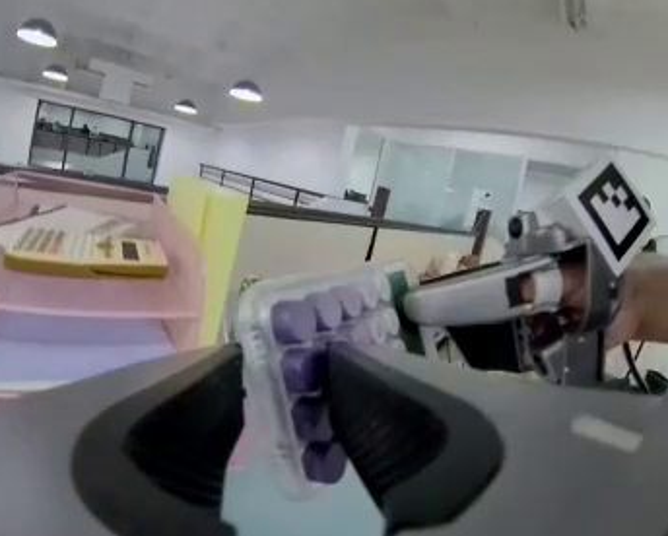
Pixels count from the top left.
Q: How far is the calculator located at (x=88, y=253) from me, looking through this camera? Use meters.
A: about 0.21 meters
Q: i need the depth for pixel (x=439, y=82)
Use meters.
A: about 3.12 meters
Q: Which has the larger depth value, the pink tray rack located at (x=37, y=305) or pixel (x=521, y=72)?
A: pixel (x=521, y=72)
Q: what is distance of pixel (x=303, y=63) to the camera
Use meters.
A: about 4.06 meters
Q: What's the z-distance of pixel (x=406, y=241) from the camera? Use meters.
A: about 1.58 meters
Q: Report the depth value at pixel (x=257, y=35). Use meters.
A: about 3.34 meters
